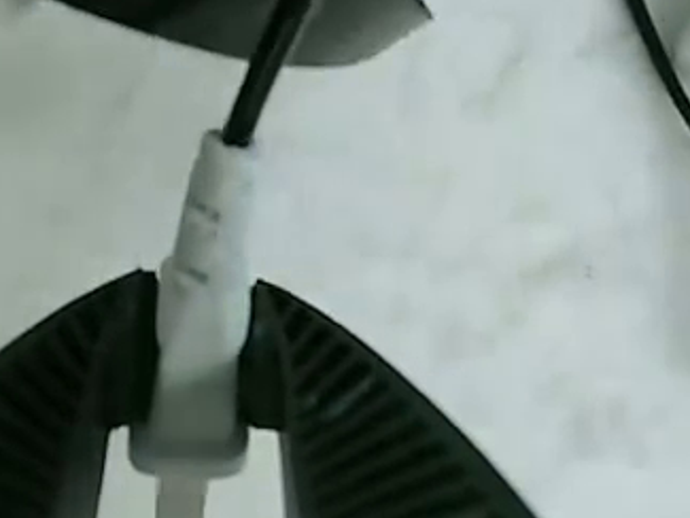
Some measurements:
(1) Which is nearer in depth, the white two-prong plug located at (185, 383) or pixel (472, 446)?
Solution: Pixel (472, 446)
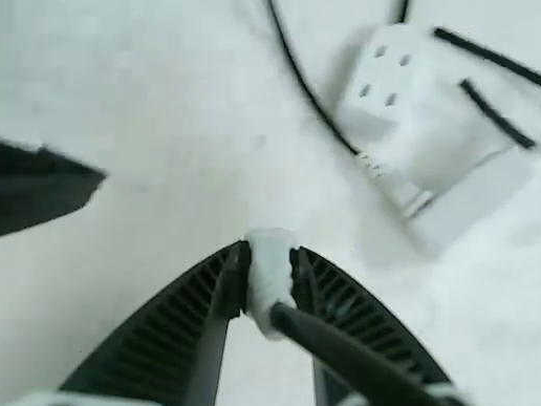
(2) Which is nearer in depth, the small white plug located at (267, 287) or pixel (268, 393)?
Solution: The small white plug located at (267, 287)
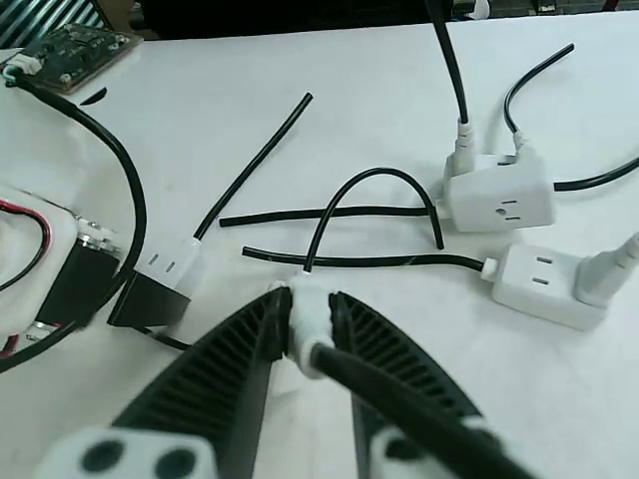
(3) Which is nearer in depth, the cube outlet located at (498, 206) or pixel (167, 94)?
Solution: The cube outlet located at (498, 206)
